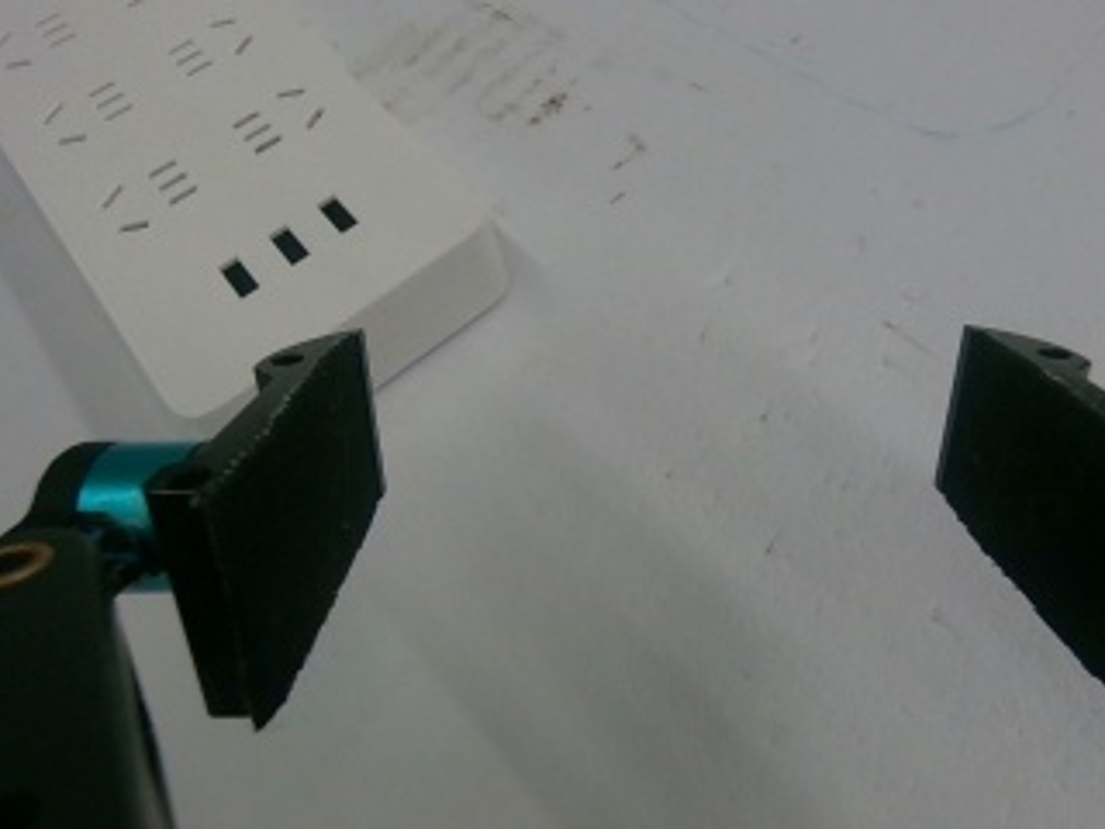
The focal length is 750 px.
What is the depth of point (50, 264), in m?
0.22
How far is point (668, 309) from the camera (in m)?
0.20
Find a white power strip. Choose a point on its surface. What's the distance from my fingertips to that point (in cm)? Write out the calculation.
Where the fingertips would meet: at (659, 457), depth ≈ 11.2 cm
White power strip: at (264, 219), depth ≈ 18.5 cm
Ahead = object depth - fingertip depth = 18.5 - 11.2 = 7.3 cm
Right of the fingertips ≈ -9.2 cm
Down from the fingertips ≈ -5.5 cm
Distance = √(ahead² + right² + down²) = √(7.3² + (-9.2)² + (-5.5)²) = 13.0 cm
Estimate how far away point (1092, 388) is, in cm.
8.6
